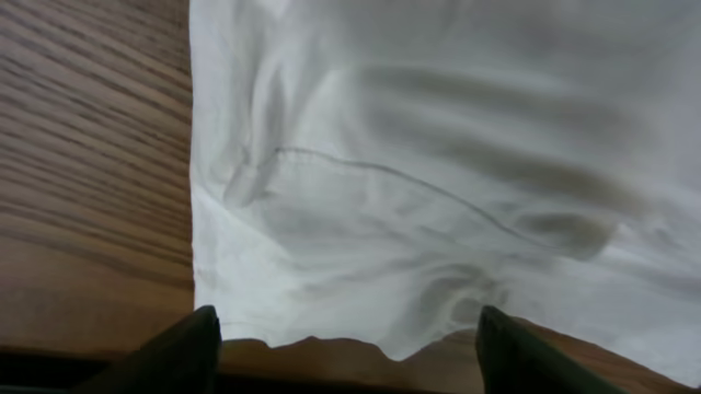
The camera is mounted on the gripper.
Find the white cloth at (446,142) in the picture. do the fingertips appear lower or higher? The fingertips are lower in the picture.
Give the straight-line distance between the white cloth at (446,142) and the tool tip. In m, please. Around 0.088 m, I'd say.
